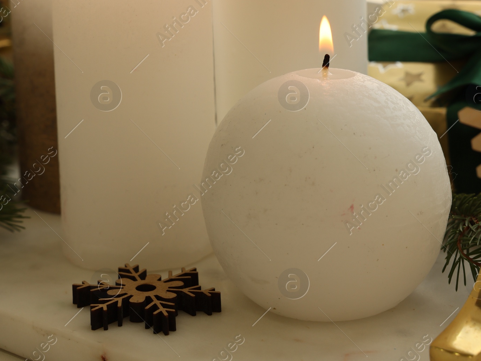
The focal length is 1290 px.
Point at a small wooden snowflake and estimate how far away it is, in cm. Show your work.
Position in the image: (145, 298)
Endpoints: (73, 300), (220, 296)
Size in the image = √((220 - 73)² + (300 - 296)²) = 147 px
True size ≈ 5.8 cm
Distance from the camera = focal length · true size / size in the image = 1290 · 5.8 / 147 = 50.9 cm
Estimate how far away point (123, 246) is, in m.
0.543
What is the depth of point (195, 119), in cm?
55.2
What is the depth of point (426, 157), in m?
0.490
